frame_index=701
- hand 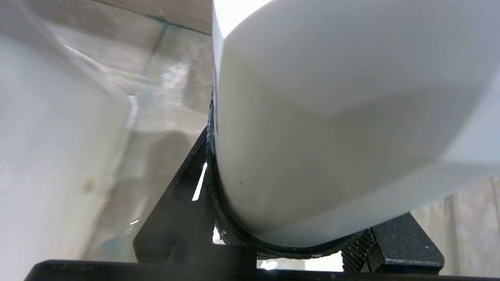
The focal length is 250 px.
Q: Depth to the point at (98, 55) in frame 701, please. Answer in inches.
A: 15.5 in
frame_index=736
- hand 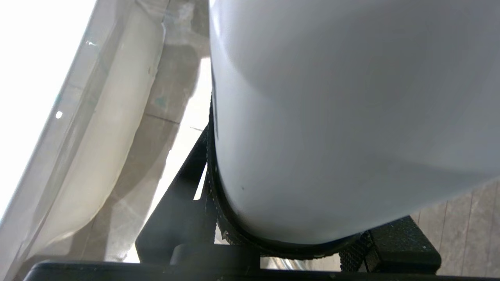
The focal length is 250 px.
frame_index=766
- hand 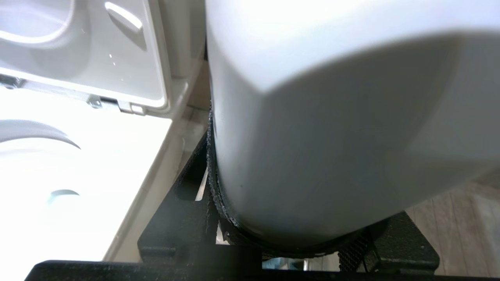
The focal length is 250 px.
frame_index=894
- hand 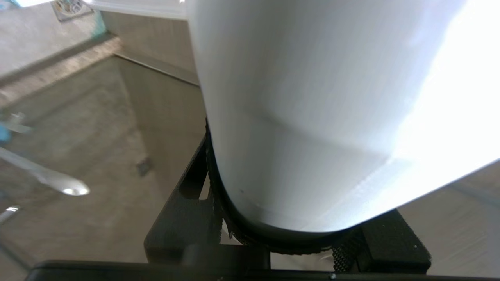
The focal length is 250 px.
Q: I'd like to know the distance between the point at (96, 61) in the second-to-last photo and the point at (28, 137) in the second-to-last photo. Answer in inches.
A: 9.2 in
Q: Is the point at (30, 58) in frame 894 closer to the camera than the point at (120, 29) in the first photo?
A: no
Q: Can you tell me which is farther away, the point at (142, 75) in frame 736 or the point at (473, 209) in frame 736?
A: the point at (473, 209) in frame 736
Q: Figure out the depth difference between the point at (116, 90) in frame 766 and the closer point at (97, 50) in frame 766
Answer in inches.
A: 2.3 in
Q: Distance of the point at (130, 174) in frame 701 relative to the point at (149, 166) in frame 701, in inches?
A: 1.0 in
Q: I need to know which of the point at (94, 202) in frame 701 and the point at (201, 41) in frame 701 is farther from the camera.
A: the point at (201, 41) in frame 701
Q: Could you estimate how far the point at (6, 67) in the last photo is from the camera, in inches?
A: 23.9 in
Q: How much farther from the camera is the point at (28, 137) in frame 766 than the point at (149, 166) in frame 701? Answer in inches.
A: 4.9 in
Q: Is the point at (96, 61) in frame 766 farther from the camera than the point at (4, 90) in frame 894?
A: no
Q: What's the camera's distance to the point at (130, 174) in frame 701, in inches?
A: 13.0 in
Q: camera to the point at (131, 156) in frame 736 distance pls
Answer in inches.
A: 22.7 in
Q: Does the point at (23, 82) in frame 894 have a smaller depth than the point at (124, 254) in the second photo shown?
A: no
